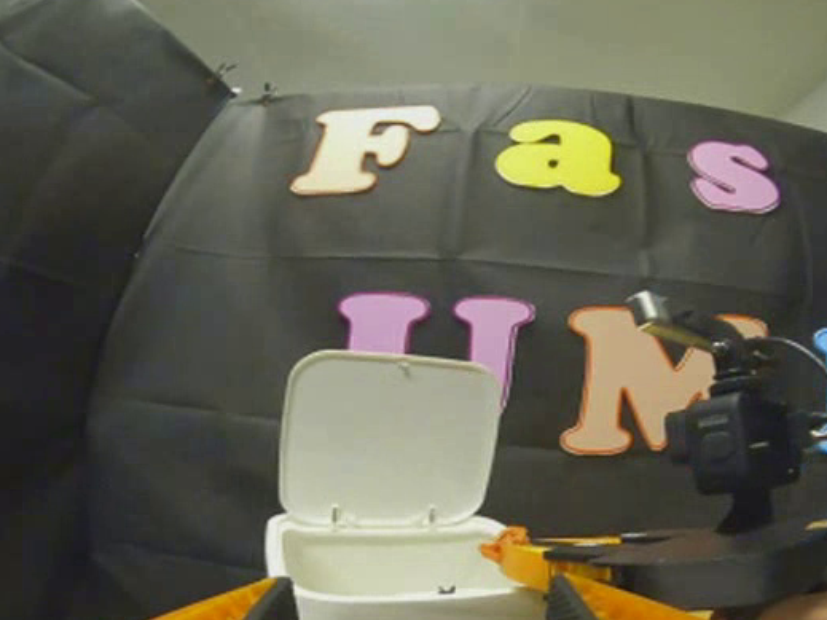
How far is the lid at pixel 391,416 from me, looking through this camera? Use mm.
434 millimeters

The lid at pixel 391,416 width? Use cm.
19.4 centimeters

